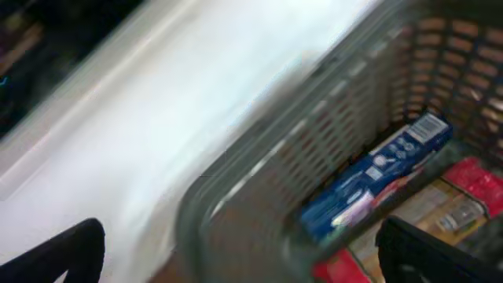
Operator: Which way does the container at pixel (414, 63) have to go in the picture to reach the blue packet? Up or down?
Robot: down
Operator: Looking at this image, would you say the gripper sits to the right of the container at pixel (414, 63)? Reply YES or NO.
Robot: NO.
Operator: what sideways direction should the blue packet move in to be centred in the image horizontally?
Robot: left
